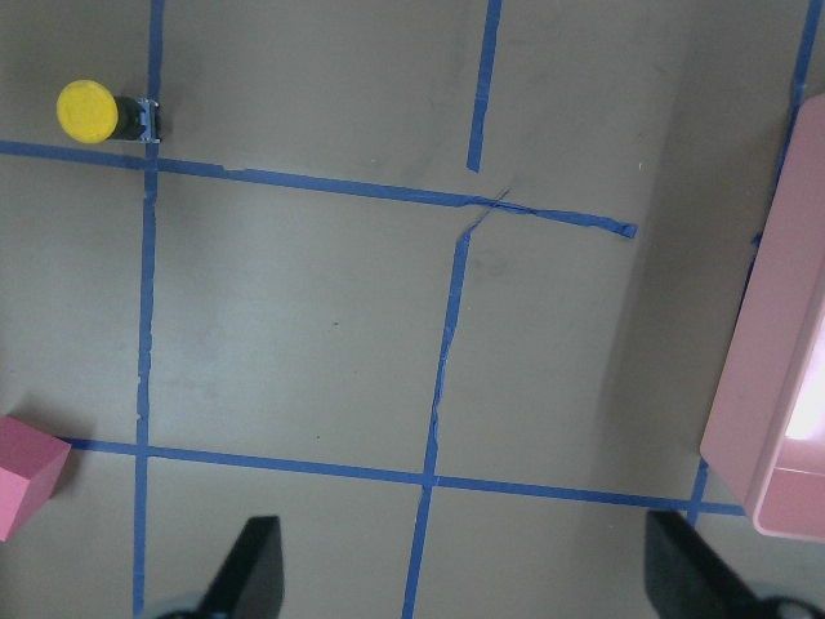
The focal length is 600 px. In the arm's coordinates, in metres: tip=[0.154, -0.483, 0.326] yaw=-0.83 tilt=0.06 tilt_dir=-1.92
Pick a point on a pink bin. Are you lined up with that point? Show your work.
Pink bin: pixel (763, 444)
Where the gripper would land: (422, 321)
Error right in the picture ≈ 0.234 m
Error up in the picture ≈ -0.078 m
Picture right, in the arm's axes = (cos(yaw), sin(yaw)) = (cos(-0.83), sin(-0.83)) = (0.675, -0.738)
Picture up, in the arm's axes = (-sin(yaw), cos(yaw)) = (0.738, 0.675)
Move = error right · picture right + error up · picture up = 0.234 · (0.675, -0.738) + (-0.078) · (0.738, 0.675) = (0.100, -0.225) m
Goal = tip + move = (0.154, -0.483) + (0.100, -0.225) = (0.254, -0.708) m
Distance to move = √(0.100² + (-0.225)²) = 0.246 m
Lined up (within 0.02 m)? 0.246 ≥ 0.02, so no
